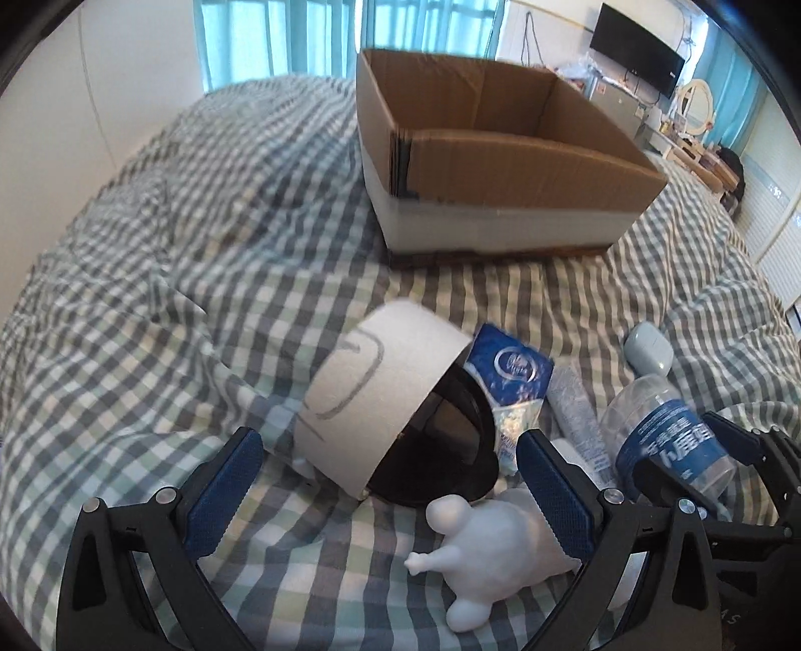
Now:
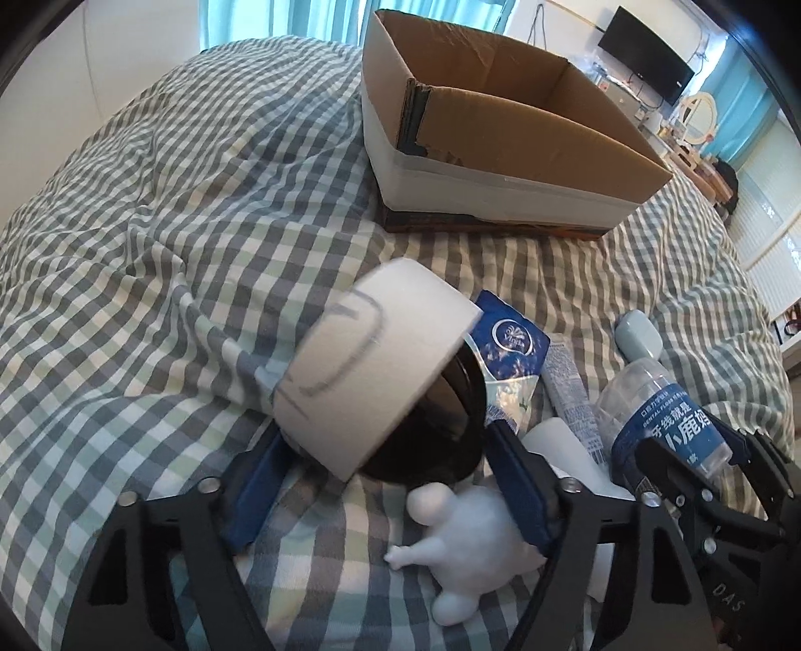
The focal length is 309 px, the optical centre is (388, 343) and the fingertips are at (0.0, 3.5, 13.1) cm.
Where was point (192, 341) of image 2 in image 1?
[214, 387]
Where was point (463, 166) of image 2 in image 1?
[455, 204]
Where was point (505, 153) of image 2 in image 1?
[495, 187]
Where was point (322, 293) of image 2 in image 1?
[331, 337]
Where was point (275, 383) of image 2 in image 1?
[291, 417]
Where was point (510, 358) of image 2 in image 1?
[513, 386]
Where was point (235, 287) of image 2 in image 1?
[253, 334]
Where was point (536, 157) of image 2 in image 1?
[525, 187]
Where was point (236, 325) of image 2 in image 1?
[255, 369]
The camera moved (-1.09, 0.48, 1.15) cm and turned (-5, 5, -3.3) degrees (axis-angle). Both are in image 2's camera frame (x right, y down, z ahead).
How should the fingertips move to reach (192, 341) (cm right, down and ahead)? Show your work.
Match in image 1: (214, 387)
Lens distortion: too large to triangulate
Depth by eye ≈ 12.0 cm
Right of the camera ≈ -8.9 cm
Down from the camera ≈ -0.1 cm
Offset = (right, down, depth) − fingertips = (-8.9, -0.1, 12.0) − (0.0, 3.5, 13.1) = (-8.9, -3.6, -1.1) cm
If I closed now, would that point be between the fingertips? no
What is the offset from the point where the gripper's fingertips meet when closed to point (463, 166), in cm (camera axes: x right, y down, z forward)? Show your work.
Match in image 1: (455, 204)
Lens distortion: too large to triangulate
Depth by eye ≈ 13.5 cm
Right of the camera ≈ 3.8 cm
Down from the camera ≈ -9.0 cm
Offset = (right, down, depth) − fingertips = (3.8, -9.0, 13.5) − (0.0, 3.5, 13.1) = (3.8, -12.5, 0.4) cm
If I closed now, would that point be between the fingertips? no
